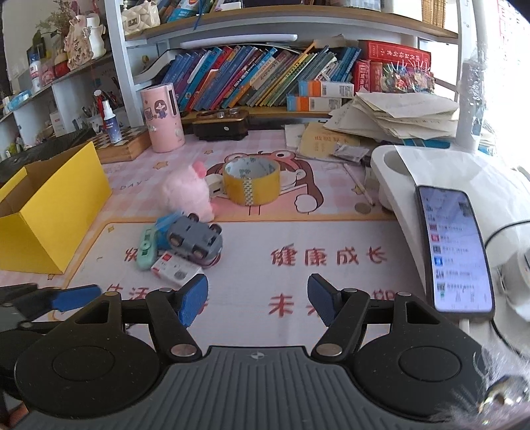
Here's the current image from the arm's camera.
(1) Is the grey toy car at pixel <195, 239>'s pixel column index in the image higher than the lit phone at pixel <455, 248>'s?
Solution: No
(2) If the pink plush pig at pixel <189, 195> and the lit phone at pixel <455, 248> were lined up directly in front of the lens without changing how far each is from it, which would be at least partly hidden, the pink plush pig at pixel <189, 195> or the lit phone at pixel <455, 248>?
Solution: The pink plush pig
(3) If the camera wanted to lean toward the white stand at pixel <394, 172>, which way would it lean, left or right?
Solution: Right
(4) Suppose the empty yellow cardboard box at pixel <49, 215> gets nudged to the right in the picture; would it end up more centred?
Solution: Yes
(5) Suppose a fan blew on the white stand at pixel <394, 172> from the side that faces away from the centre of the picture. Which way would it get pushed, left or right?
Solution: Left
